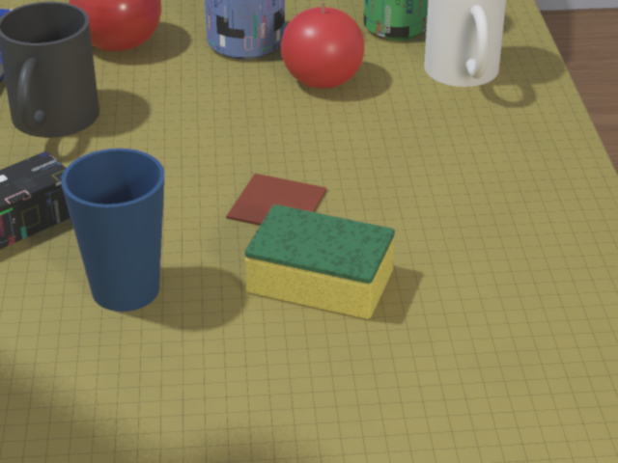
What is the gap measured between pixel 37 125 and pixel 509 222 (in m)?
0.38

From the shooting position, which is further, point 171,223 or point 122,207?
point 171,223

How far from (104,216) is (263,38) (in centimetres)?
37.2

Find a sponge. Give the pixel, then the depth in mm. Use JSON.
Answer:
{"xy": [320, 260], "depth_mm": 874}

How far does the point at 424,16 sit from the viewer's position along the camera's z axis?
1.19 metres

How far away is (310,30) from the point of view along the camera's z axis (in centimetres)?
108.5

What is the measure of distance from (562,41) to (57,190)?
1.99 metres

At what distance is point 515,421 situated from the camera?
31.80 inches

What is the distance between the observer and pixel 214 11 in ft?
3.75

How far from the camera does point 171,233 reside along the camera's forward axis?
0.96 meters

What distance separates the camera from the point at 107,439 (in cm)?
79.5

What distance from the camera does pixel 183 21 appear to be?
4.016 ft

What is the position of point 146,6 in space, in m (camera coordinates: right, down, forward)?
(-0.144, -0.199, 1.140)

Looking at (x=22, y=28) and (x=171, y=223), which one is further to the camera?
(x=22, y=28)

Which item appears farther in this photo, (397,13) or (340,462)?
(397,13)

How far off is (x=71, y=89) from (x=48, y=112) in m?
0.03

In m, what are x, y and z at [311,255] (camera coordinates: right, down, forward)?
(0.002, 0.016, 0.879)

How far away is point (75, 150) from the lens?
3.441ft
